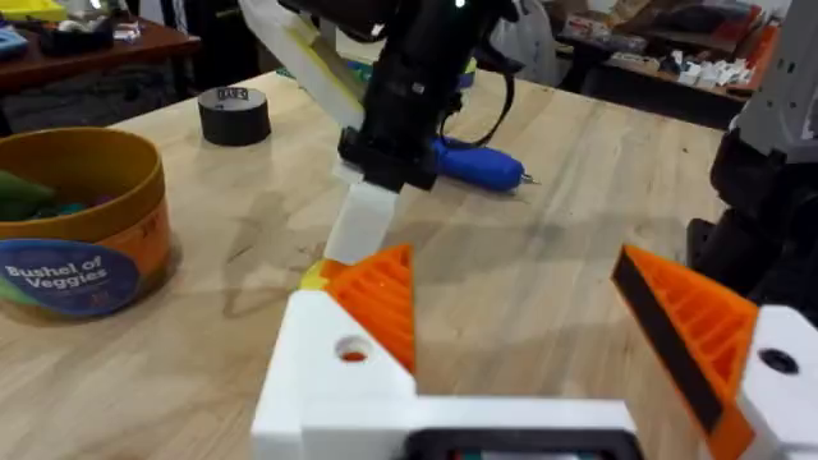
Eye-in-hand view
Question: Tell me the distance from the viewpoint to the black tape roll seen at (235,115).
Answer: around 57.5 cm

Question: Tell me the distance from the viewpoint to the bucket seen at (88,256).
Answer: around 31.3 cm

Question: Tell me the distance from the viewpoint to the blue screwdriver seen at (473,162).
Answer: around 55.9 cm

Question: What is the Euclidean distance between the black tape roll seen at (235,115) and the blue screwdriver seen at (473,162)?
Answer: around 29.8 cm

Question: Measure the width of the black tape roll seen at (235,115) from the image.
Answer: around 8.1 cm

